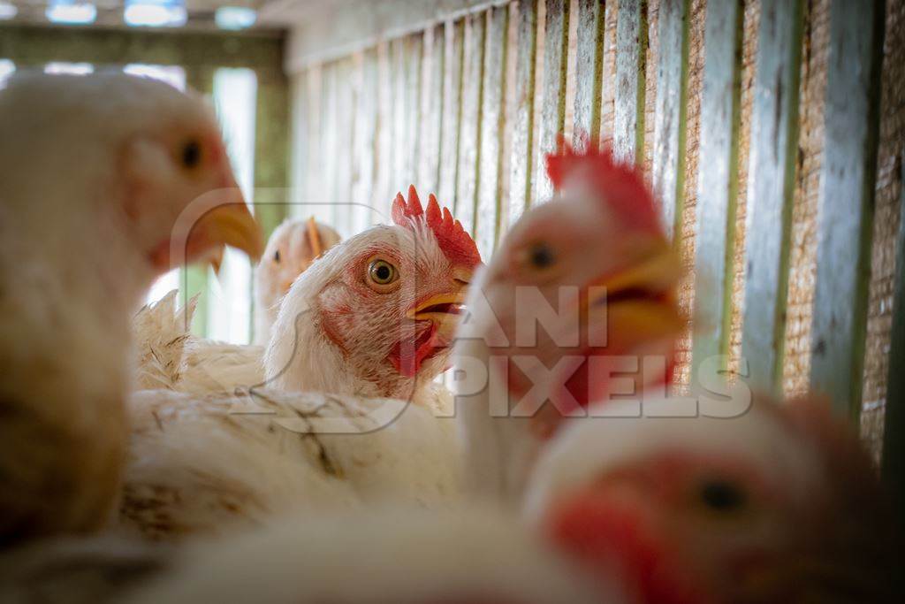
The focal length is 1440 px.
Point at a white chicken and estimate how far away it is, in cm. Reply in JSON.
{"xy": [286, 267], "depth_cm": 104.7}
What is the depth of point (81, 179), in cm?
51.7
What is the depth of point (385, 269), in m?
0.738
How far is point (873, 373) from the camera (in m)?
0.601
